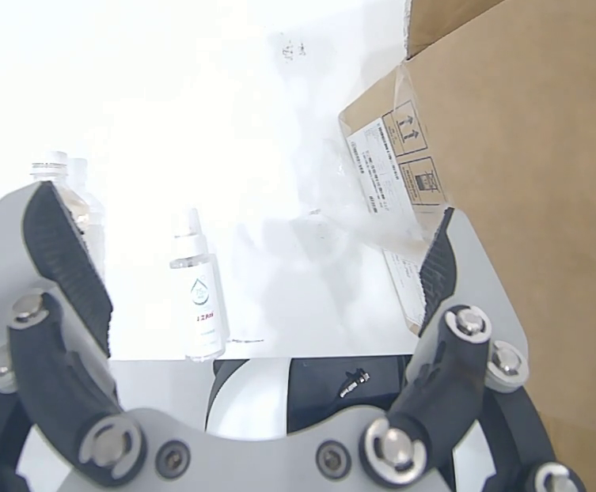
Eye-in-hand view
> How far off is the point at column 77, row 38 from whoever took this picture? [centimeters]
32.8 centimeters from the camera.
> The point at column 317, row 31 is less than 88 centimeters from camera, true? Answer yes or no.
Yes
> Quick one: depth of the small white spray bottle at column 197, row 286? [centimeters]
Somewhere near 33.7 centimeters.
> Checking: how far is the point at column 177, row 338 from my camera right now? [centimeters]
It's 38.3 centimeters away.
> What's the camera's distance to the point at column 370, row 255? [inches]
16.0 inches.
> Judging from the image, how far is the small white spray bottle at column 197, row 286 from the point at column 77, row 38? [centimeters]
Roughly 27.4 centimeters in a straight line.
